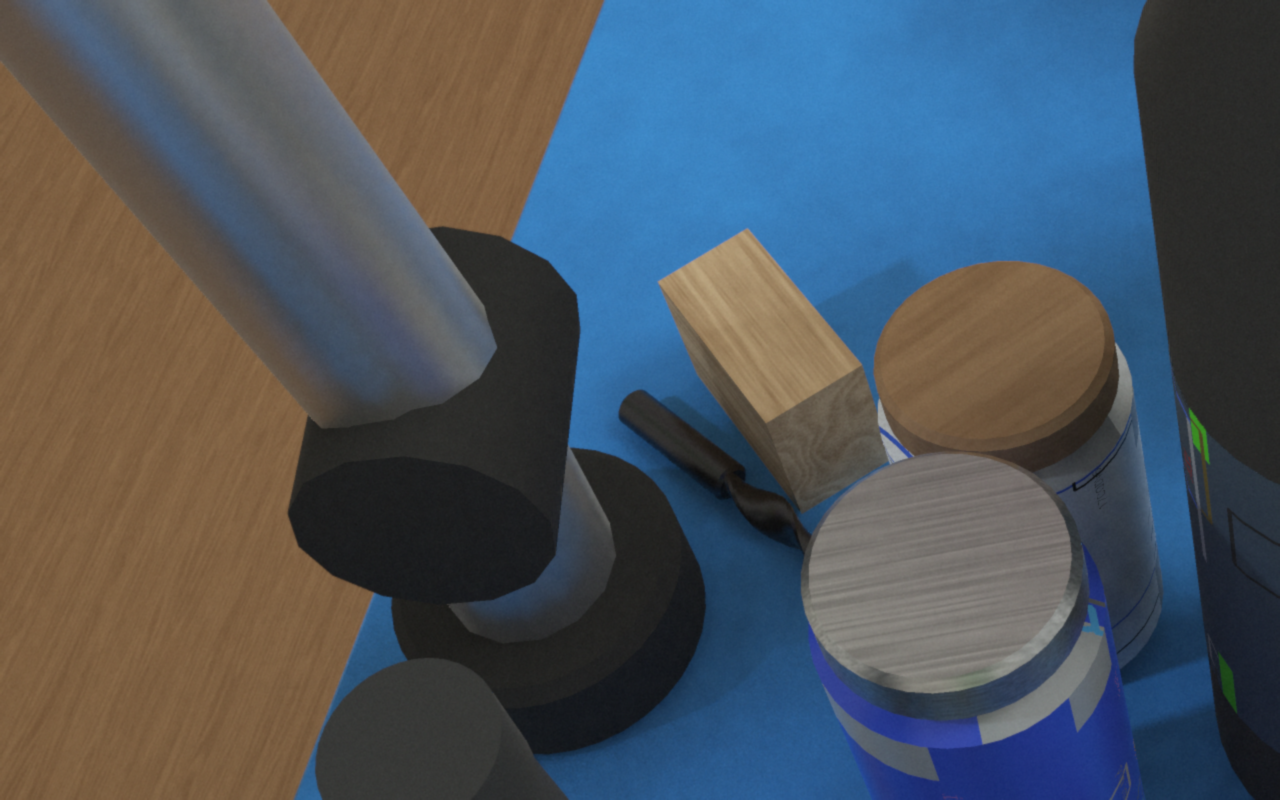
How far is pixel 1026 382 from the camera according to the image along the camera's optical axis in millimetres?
457

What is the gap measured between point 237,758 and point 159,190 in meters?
1.32

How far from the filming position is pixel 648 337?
2.140 feet

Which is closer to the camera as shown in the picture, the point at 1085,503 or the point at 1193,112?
the point at 1193,112

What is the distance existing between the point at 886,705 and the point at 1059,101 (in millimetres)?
326

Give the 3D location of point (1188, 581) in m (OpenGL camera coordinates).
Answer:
(0.148, -0.049, -0.545)

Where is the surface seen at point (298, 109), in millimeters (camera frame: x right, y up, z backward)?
(-71, 60, -420)

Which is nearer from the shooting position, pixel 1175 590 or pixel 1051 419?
pixel 1051 419

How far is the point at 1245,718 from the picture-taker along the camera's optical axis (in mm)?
472

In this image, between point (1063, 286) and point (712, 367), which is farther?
point (712, 367)

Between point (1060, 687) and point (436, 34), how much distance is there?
1.85 meters

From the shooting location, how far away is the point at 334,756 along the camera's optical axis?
30.8 cm

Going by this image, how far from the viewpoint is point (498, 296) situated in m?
0.50

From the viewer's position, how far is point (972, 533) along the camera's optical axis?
0.40m

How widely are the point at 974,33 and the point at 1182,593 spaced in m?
0.23

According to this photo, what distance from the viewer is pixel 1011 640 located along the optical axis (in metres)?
0.38

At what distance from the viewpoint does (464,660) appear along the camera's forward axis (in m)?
0.55
